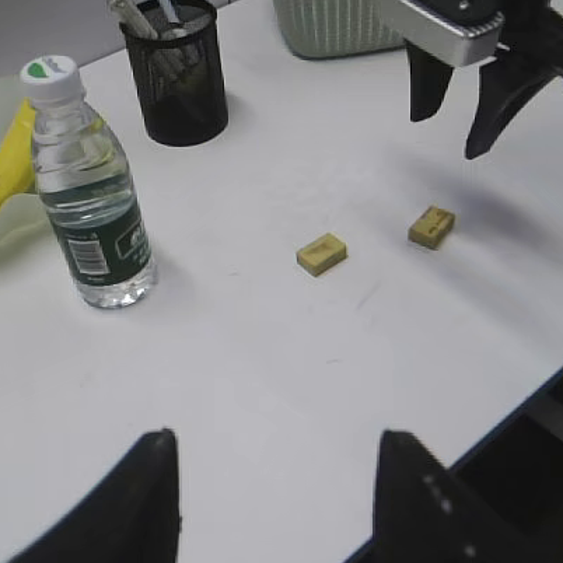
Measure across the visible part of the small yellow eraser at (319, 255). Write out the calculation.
Real size: about 3.4 cm
Edges: (303, 265), (342, 242)
Apparent size = sqrt((342 - 303)^2 + (265 - 242)^2) = 45 px
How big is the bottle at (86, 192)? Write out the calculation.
Real size: about 17.1 cm
Edges: (50, 56), (118, 307)
Apparent size = sqrt((118 - 50)^2 + (307 - 56)^2) = 260 px
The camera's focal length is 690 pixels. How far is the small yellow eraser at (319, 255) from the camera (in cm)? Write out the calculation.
Distance = focal length * real size / apparent size = 690 * 3.4 / 45 = 52.1 cm
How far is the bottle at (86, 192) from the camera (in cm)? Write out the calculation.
Distance = focal length * real size / apparent size = 690 * 17.1 / 260 = 45.4 cm
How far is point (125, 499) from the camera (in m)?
0.092
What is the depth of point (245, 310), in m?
0.477
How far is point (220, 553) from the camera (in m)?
0.360
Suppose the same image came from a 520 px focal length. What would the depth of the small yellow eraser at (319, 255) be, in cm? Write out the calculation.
Distance = focal length * real size / apparent size = 520 * 3.4 / 45 = 39.3 cm
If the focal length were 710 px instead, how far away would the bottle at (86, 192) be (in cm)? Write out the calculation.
Distance = focal length * real size / apparent size = 710 * 17.1 / 260 = 46.7 cm
